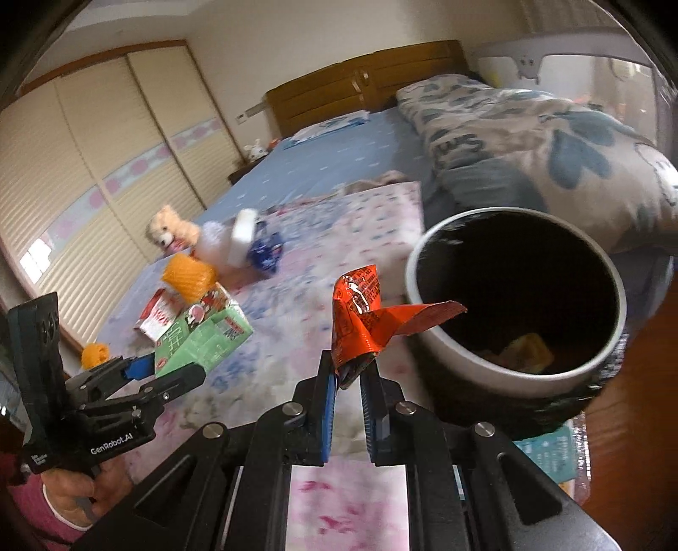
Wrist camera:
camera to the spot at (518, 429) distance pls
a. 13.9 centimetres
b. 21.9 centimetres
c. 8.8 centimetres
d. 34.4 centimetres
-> a
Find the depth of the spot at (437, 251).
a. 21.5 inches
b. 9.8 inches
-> b
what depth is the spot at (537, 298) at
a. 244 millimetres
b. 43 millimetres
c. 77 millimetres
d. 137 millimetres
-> a
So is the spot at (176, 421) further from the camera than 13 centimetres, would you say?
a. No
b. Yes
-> b
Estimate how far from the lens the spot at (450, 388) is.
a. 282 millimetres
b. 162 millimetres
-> b
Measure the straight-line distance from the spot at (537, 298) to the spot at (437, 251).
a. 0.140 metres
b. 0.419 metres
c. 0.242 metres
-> a
